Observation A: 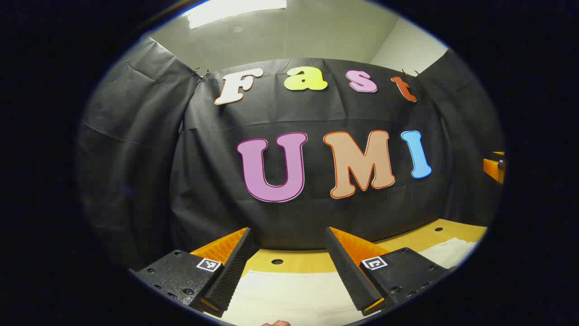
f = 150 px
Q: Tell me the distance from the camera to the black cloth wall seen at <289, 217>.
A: 55.4 centimetres
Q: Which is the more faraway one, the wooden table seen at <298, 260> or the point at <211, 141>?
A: The point at <211, 141>
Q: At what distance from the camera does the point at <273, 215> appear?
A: 56.4 centimetres
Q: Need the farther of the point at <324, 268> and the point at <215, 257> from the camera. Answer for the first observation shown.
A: The point at <324, 268>
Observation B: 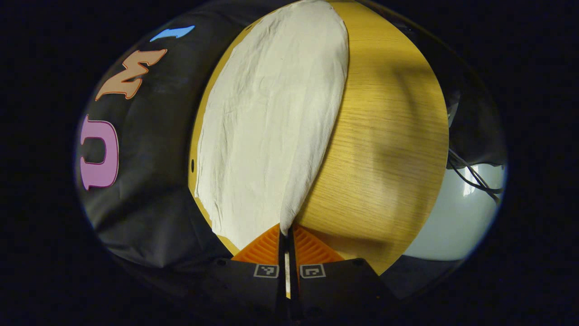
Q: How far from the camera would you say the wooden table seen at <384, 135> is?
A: 8.2 centimetres
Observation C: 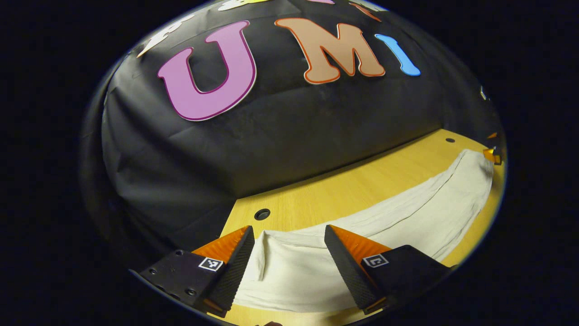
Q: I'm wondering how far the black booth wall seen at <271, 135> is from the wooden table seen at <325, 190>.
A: 22.9 centimetres
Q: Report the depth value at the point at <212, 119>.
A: 31.0 centimetres
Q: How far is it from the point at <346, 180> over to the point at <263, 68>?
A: 40.8 centimetres
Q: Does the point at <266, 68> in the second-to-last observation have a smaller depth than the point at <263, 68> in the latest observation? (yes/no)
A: Yes
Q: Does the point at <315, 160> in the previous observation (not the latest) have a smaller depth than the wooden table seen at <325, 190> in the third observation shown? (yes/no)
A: Yes
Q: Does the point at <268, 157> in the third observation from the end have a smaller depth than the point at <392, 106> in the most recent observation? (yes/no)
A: No
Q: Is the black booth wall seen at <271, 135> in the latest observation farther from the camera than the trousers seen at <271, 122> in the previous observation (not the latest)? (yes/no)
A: Yes
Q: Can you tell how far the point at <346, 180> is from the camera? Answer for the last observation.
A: 40.8 centimetres
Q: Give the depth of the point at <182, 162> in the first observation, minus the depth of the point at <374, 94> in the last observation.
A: 25.1 centimetres
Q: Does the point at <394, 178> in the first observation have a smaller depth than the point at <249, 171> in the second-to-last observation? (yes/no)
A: No
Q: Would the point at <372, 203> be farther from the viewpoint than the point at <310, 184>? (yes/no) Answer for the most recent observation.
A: No
